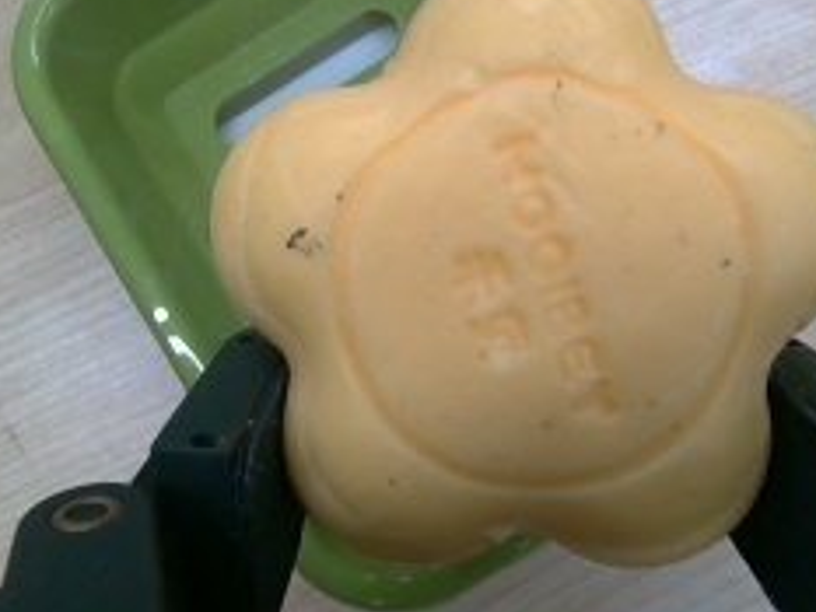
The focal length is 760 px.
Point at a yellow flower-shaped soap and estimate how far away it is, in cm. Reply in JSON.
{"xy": [537, 229], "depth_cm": 6.0}
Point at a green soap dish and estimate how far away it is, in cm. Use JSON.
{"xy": [169, 29], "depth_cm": 15.8}
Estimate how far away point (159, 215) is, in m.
0.145
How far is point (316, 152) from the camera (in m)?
0.063
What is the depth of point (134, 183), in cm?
14.4
